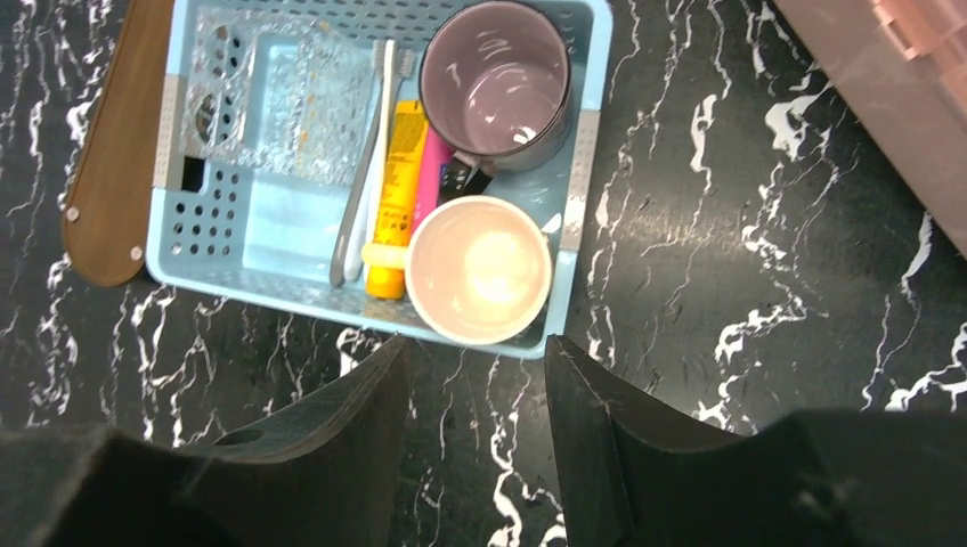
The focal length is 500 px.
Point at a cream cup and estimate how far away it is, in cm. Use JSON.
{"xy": [474, 259], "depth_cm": 27.2}
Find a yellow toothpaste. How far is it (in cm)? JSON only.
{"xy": [397, 199], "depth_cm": 36.0}
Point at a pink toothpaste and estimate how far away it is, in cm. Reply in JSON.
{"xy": [428, 190], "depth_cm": 34.8}
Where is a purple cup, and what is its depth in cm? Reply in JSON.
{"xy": [495, 71], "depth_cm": 34.8}
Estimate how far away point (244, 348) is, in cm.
43.0
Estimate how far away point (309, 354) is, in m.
0.415
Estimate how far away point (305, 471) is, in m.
0.058
